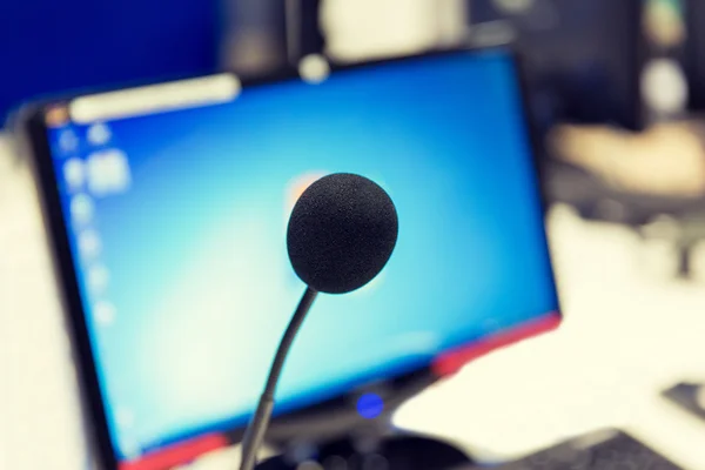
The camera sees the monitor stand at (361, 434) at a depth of 4.3 ft.
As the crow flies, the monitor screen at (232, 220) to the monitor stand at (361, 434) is 0.9 ft.
